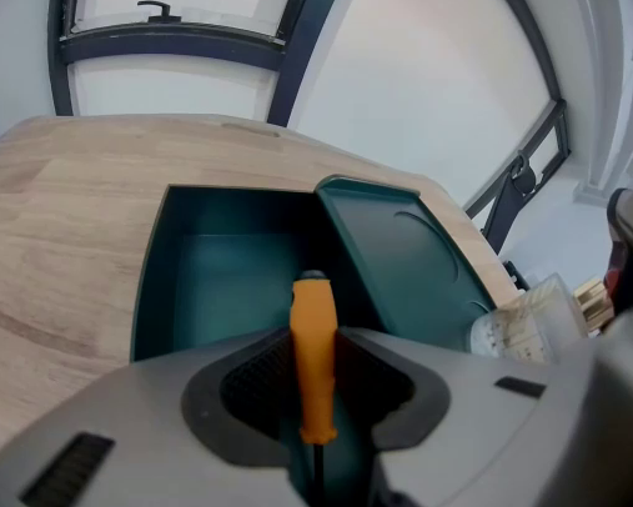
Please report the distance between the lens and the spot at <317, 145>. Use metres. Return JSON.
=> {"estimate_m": 0.368}
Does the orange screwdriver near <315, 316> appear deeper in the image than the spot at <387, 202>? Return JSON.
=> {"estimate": false}
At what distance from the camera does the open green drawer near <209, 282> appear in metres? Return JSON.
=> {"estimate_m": 0.128}
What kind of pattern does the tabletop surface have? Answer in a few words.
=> Light wood grain
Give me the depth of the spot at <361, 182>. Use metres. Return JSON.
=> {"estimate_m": 0.147}
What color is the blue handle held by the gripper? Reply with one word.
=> Orange
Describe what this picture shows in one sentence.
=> A gripper holds an orange-handled tool in front of an open dark green box with its lid beside it on a wooden table.
